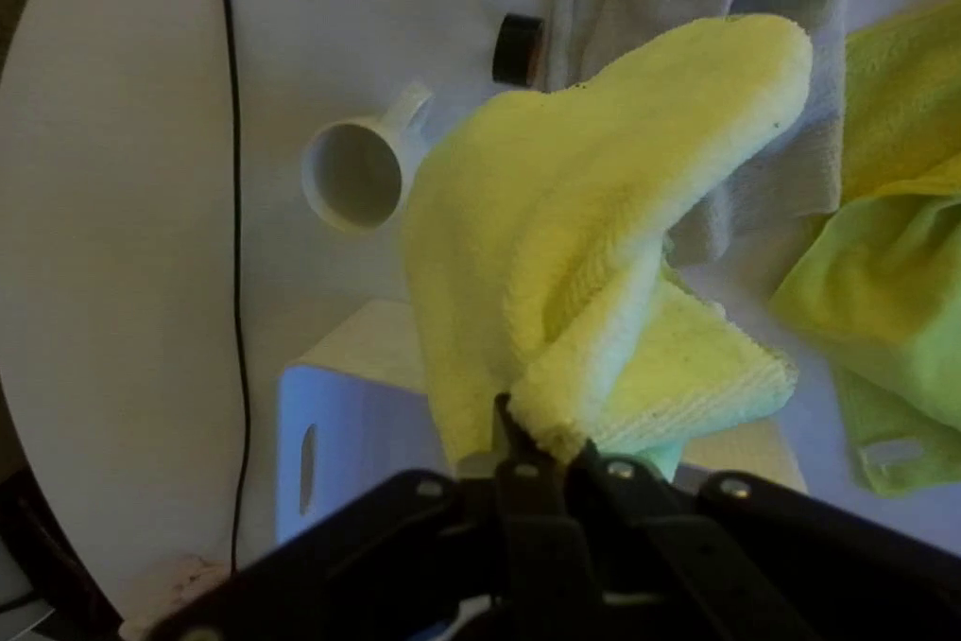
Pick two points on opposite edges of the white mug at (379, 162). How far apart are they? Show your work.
Actual span ≈ 10.2 cm
Opposite edges: (306, 198), (423, 141)
Apparent span = √((423 − 306)² + (198 − 141)²) = 130 px
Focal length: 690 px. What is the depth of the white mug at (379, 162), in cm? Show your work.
Distance from the camera = focal length × actual span / apparent span = 690 × 10.2 / 130 = 54.1 cm
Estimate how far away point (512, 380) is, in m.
0.162
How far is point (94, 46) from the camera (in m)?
0.643
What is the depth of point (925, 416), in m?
0.529
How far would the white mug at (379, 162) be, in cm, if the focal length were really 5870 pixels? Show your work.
Distance from the camera = focal length × actual span / apparent span = 5870 × 10.2 / 130 = 460.6 cm
